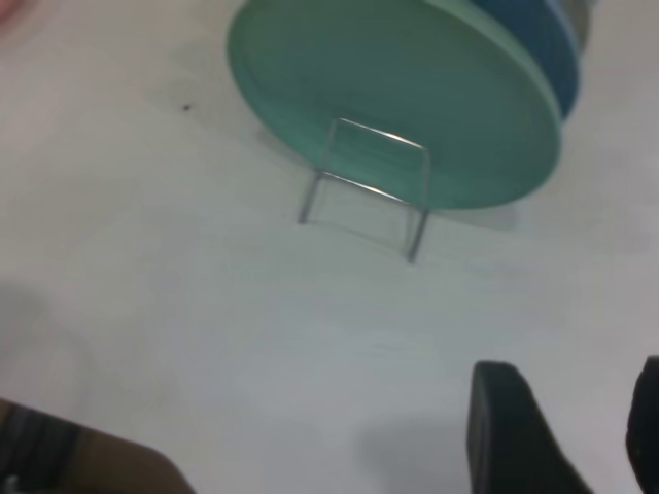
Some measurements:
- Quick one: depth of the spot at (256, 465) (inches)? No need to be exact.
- 16 in.
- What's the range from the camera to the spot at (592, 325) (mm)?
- 433 mm.
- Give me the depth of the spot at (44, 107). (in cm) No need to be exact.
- 48 cm.
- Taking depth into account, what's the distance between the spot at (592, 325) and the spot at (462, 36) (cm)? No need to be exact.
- 24 cm.
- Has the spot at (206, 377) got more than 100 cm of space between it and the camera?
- Nope.
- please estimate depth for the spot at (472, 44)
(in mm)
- 301 mm.
